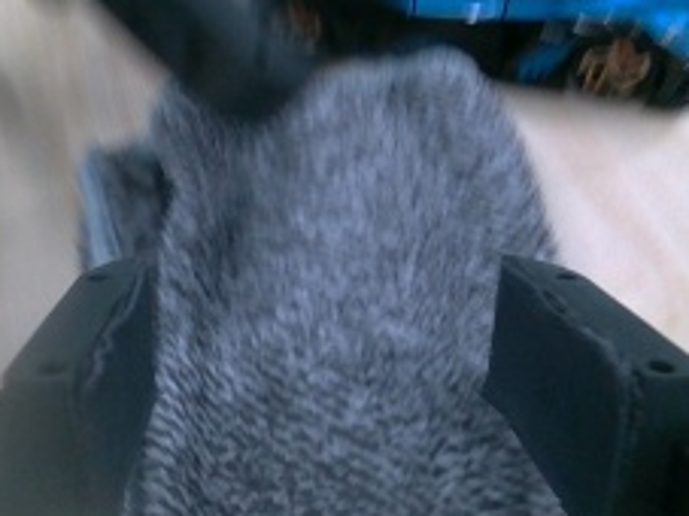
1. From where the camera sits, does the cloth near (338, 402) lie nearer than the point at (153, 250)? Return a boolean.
True
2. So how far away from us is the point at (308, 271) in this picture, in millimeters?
Approx. 151 millimeters.
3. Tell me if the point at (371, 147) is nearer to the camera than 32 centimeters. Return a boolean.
True
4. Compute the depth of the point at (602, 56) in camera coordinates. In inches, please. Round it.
Approx. 7 inches.
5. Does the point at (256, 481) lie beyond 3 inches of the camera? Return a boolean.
True
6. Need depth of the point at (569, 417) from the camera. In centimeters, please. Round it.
Approx. 8 centimeters.
